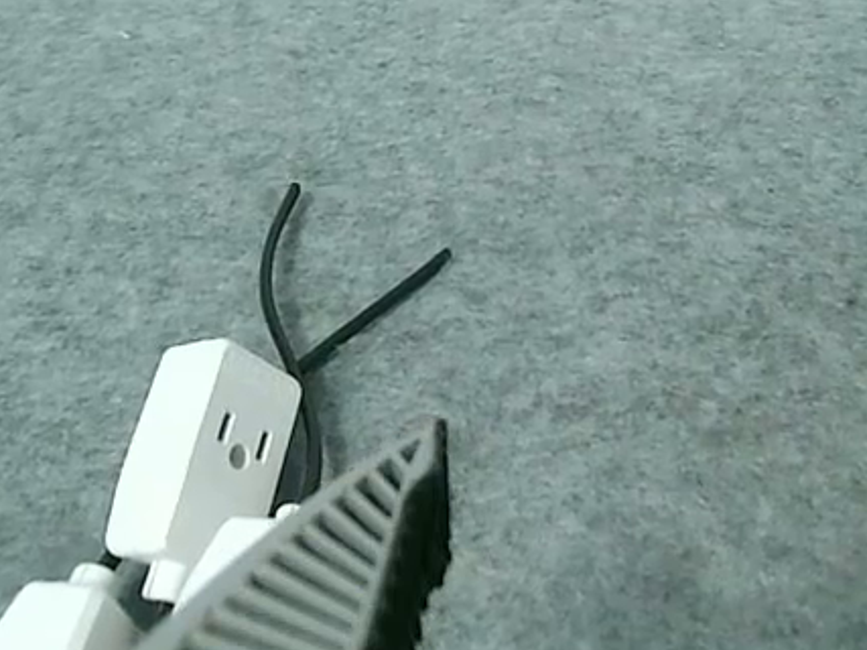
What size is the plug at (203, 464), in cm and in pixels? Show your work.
Physical size ~ 5.7 cm
Opposite edges: (159, 600), (243, 347)
Apparent size = sqrt((243 - 159)**2 + (600 - 347)**2) = 267 px
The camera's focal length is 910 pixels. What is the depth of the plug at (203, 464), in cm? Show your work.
Distance from the camera = focal length * physical size / apparent size = 910 * 5.7 / 267 = 19.4 cm
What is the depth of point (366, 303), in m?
0.273
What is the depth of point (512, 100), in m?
0.338
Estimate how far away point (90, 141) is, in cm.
33.1
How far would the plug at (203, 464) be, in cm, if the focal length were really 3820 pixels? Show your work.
Distance from the camera = focal length * physical size / apparent size = 3820 * 5.7 / 267 = 81.6 cm
